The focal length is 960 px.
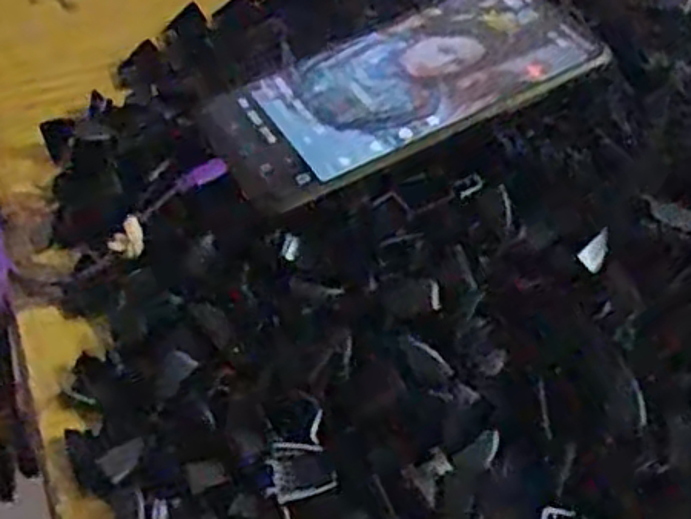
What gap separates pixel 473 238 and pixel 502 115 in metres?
0.06

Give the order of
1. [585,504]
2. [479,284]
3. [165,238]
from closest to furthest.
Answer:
1. [585,504]
2. [479,284]
3. [165,238]

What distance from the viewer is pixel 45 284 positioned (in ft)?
1.27

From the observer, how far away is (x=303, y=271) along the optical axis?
1.171 feet

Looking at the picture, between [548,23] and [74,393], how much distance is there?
252mm

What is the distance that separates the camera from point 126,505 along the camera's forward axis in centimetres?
32.3

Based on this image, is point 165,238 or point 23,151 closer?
point 165,238

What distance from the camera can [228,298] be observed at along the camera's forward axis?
1.180ft

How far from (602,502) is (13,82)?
0.33 meters

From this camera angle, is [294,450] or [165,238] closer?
[294,450]

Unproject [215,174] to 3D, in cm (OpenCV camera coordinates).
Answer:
(-5.2, -3.4, 37.9)

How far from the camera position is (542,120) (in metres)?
0.38

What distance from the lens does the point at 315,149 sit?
37.6 centimetres

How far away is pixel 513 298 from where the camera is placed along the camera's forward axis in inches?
13.43

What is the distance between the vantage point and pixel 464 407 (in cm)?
32.2

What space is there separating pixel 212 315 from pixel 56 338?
0.213 feet

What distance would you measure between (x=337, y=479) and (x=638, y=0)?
11.24 inches

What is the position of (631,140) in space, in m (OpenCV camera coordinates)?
(0.114, -0.047, 0.377)

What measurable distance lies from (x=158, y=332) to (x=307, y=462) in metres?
0.08

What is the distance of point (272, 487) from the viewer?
0.32 m

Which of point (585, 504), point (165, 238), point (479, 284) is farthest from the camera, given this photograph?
point (165, 238)

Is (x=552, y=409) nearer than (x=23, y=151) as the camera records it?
Yes

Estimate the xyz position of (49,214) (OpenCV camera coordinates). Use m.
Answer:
(-0.126, -0.019, 0.407)
